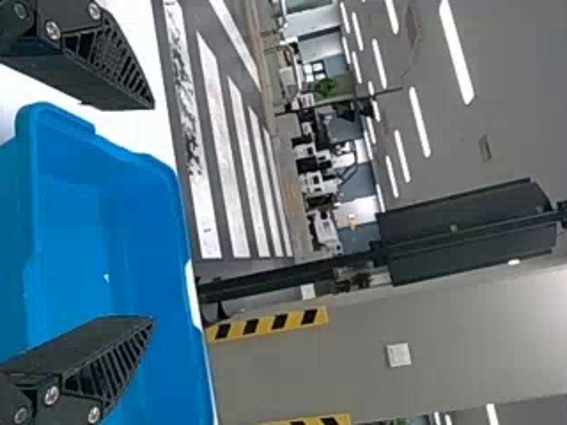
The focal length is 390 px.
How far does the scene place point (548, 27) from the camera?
8.848ft

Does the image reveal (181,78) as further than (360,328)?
Yes

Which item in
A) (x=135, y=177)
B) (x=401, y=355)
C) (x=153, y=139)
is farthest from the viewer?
(x=401, y=355)

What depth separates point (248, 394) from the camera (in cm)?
241.3

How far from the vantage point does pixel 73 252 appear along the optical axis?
39.5cm

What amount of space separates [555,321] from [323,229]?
650.1 cm

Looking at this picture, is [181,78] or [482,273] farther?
[181,78]

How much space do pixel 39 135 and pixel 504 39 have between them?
398.9 cm

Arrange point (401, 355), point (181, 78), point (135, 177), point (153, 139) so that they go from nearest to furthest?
point (135, 177) < point (153, 139) < point (401, 355) < point (181, 78)

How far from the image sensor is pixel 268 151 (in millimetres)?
6450

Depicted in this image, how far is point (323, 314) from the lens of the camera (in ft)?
7.852

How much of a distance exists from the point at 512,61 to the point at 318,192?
17.685 ft

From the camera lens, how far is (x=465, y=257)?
1.668m

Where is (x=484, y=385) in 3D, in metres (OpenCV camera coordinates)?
(1.151, 0.991, 2.164)

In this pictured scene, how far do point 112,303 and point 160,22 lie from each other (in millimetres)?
2852

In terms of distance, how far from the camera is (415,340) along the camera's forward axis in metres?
2.266

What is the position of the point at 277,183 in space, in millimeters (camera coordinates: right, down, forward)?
(-106, -507, 6693)

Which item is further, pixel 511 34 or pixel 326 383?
pixel 511 34

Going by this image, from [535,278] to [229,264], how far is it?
222.5 cm

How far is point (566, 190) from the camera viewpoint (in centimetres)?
289.2

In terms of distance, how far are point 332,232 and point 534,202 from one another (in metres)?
6.977

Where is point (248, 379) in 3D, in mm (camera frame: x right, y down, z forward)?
(-217, 1055, 2425)

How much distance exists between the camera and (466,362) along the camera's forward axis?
219.8cm
